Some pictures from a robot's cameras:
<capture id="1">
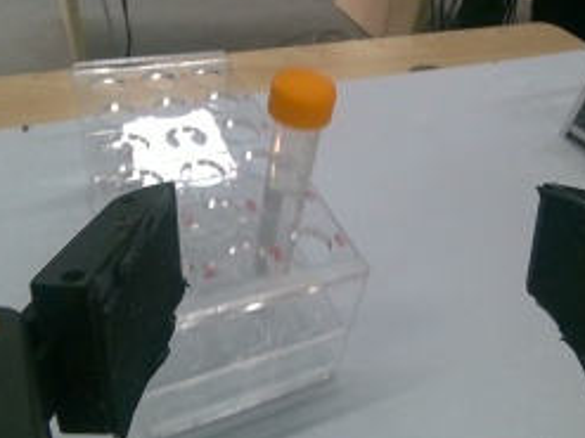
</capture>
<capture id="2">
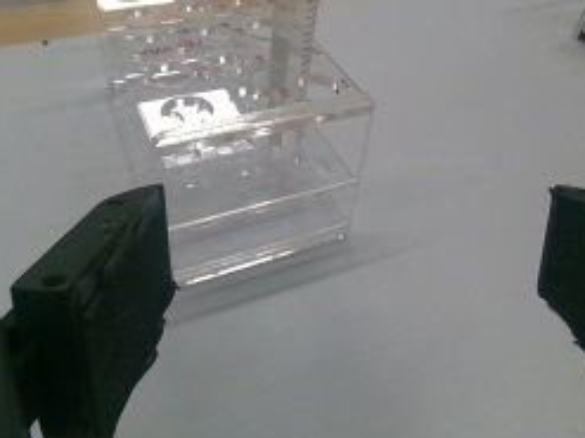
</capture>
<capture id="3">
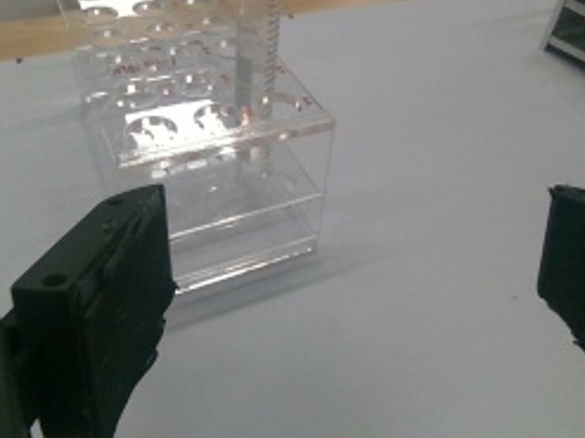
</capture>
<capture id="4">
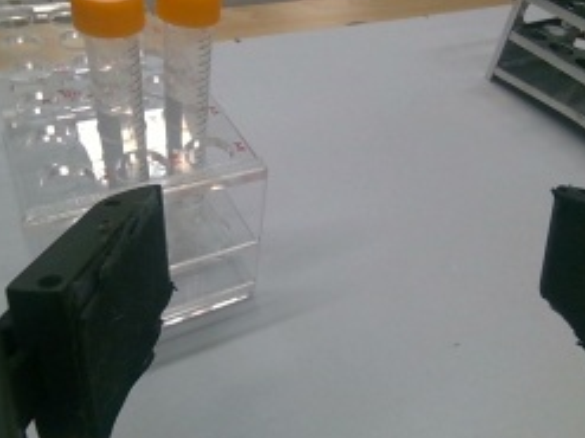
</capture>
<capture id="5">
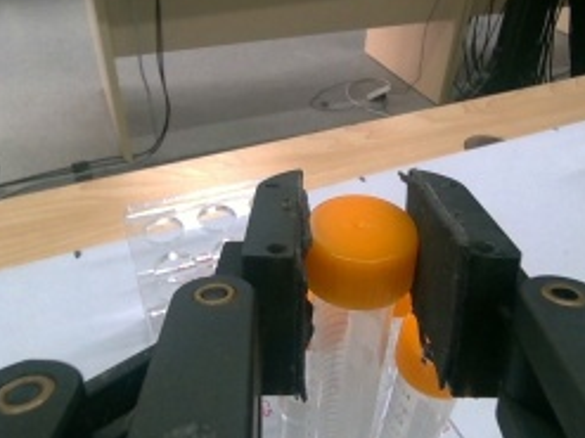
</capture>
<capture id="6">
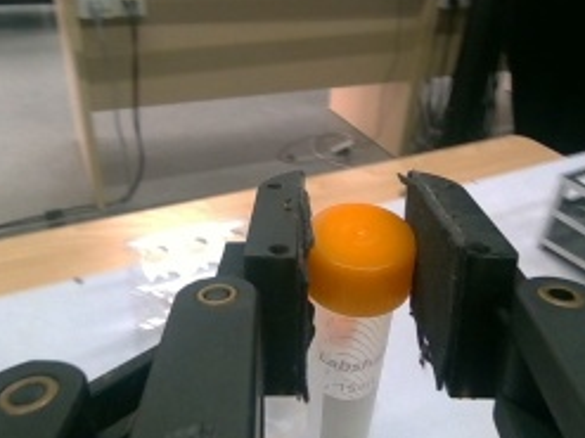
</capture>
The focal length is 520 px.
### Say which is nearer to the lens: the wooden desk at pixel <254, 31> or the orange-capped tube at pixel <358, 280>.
the orange-capped tube

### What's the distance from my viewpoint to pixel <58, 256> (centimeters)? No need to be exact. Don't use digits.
forty-three centimetres

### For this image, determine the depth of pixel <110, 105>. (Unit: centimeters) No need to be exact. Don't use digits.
one hundred forty-seven centimetres

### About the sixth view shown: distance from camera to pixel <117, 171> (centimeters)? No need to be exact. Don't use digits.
one hundred eighty centimetres

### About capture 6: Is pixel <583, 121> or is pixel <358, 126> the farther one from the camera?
pixel <358, 126>

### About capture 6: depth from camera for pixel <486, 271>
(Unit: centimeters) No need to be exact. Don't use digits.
eight centimetres

